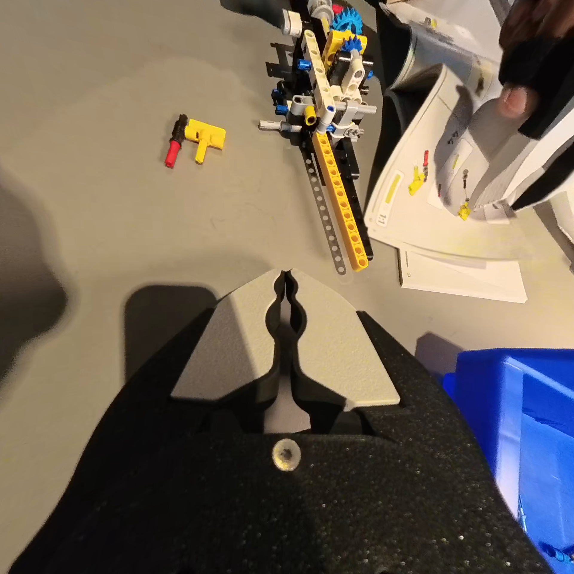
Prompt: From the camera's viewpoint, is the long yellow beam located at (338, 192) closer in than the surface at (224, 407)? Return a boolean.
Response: False

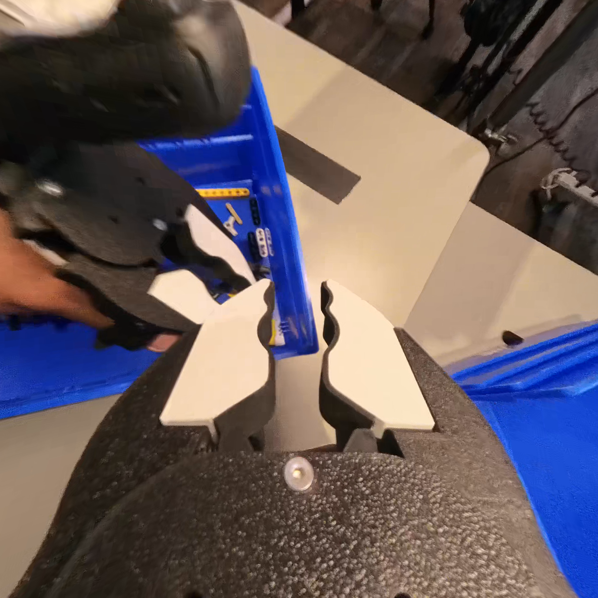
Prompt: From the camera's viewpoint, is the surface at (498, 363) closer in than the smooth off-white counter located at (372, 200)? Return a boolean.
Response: True

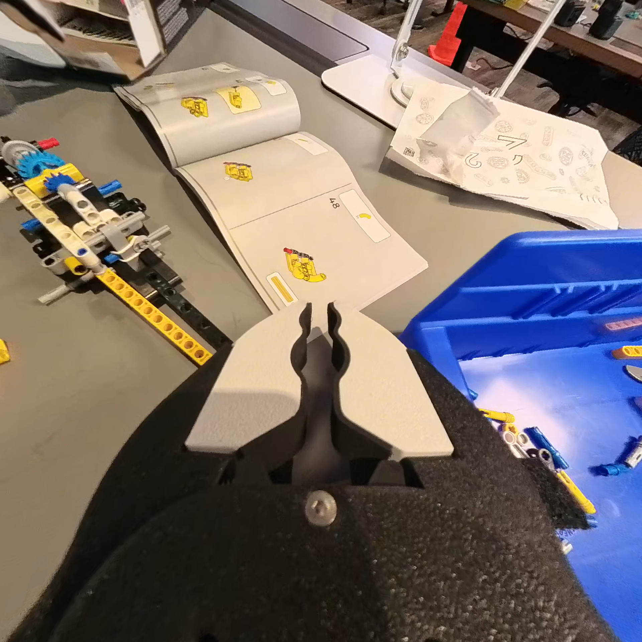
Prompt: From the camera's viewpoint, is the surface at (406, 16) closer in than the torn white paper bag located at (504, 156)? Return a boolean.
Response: False

